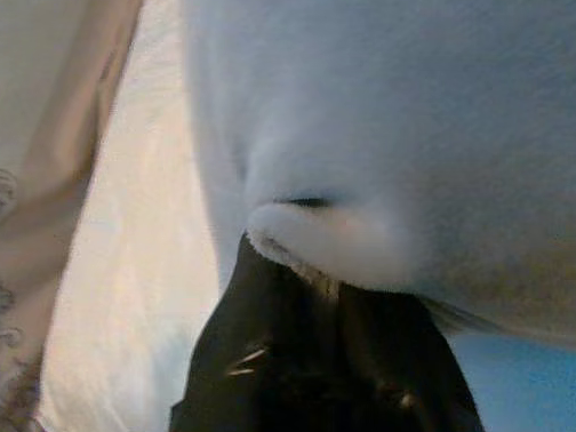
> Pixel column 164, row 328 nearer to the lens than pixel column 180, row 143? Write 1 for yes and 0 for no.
1
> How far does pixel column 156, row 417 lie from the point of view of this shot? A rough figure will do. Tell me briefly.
Looks like 32 centimeters.
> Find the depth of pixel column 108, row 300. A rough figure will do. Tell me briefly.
Roughly 40 centimeters.
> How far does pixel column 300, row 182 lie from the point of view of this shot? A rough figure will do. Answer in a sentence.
I'd say 7 centimeters.
